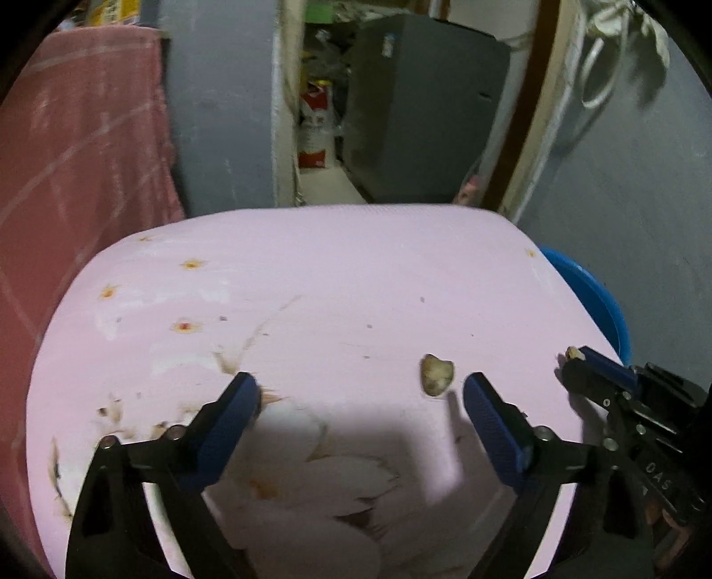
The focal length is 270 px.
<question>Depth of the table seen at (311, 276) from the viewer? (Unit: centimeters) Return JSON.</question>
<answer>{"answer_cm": 17}</answer>
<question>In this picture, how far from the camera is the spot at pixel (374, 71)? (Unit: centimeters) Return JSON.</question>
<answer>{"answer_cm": 77}</answer>
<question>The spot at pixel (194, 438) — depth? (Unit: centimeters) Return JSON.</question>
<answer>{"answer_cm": 6}</answer>
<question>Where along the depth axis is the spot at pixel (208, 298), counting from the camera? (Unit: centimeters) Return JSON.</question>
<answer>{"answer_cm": 15}</answer>
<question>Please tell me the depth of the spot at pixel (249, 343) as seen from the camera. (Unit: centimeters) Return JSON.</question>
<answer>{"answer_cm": 14}</answer>
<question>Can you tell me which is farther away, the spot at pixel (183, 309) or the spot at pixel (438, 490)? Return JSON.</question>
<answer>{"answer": "spot at pixel (183, 309)"}</answer>
